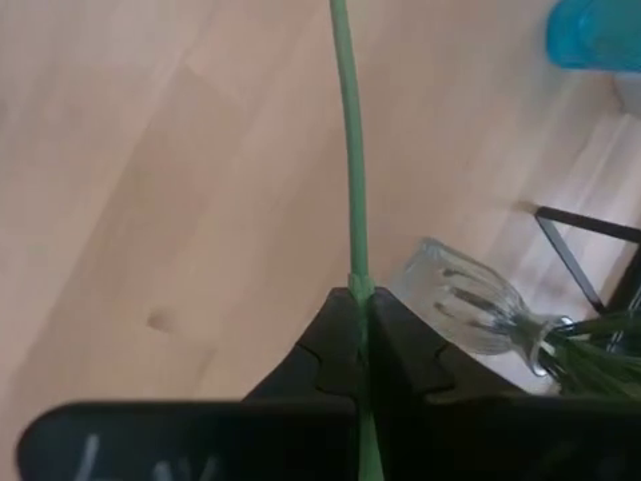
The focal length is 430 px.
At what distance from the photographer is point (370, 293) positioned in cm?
10.0

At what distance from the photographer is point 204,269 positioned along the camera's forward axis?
0.793ft

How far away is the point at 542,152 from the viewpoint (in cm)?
38.1

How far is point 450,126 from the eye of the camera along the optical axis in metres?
0.31

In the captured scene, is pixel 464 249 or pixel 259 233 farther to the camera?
pixel 464 249

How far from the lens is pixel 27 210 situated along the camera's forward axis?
18.8 cm

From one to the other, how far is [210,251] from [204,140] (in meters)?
0.06

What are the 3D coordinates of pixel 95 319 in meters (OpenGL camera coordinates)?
(-0.115, -0.041, -0.217)

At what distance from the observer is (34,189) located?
0.19m

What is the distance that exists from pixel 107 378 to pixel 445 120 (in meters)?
0.27

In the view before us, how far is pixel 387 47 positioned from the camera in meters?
0.27

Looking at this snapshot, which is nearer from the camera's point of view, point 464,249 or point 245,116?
point 245,116

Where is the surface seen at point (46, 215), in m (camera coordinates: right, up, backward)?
(-0.126, 0.011, -0.192)

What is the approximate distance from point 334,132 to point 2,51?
0.17m

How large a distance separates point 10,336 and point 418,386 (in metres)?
0.21

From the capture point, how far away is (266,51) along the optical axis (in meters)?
0.23

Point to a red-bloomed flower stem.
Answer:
(355, 161)

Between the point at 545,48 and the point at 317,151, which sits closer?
the point at 317,151
